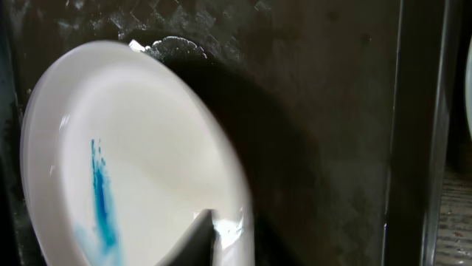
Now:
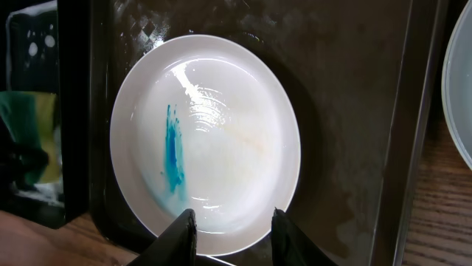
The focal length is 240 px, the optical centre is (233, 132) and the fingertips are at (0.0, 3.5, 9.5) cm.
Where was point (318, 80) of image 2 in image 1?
[281, 97]
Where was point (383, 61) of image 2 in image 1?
[371, 63]
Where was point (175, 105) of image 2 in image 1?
[100, 140]
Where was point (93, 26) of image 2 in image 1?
out of view
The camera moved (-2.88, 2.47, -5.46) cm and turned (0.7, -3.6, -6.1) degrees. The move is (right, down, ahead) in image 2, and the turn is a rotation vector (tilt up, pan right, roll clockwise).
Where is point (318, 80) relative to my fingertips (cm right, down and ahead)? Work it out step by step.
Match in image 1: (281, 97)
Lens distortion: small
Without the rotation = (281, 97) rotated by (-0.7, 3.6, 6.1) degrees = (300, 106)
Shift in y = 106 - 80 = 26 px
Pixels from centre = 106 - 132 = -26 px
Depth = (focal length * move down - pixels from centre * move ahead) / shift = (240 * 2.47 - (-26) * (-5.46)) / 26 = (592.8 - 141.96) / 26 = 450.84 / 26 = 17.3 cm
Right of the camera = (x - centre x) * depth / focal length = (318 - 233) * 17.3 / 240 = 6.1 cm
Down from the camera = (y - centre y) * depth / focal length = (80 - 132) * 17.3 / 240 = -3.7 cm
Offset = (right, down, depth) - fingertips = (6.1, -3.7, 17.3) - (0.0, 3.5, 9.5) = (6.1, -7.2, 7.8) cm
Would the fingertips close on that exact spot? no
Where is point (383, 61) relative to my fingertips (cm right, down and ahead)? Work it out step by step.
Match in image 1: (371, 63)
Lens distortion: small
Without the rotation = (371, 63) rotated by (-0.7, 3.6, 6.1) degrees = (398, 80)
Shift in y = 80 - 61 = 19 px
Pixels from centre = 80 - 132 = -52 px
Depth = (focal length * move down - pixels from centre * move ahead) / shift = (240 * 2.47 - (-52) * (-5.46)) / 19 = (592.8 - 283.92) / 19 = 308.88 / 19 = 16.3 cm
Right of the camera = (x - centre x) * depth / focal length = (383 - 233) * 16.3 / 240 = 10.2 cm
Down from the camera = (y - centre y) * depth / focal length = (61 - 132) * 16.3 / 240 = -4.8 cm
Offset = (right, down, depth) - fingertips = (10.2, -4.8, 16.3) - (0.0, 3.5, 9.5) = (10.2, -8.3, 6.8) cm
Would the fingertips close on that exact spot? no
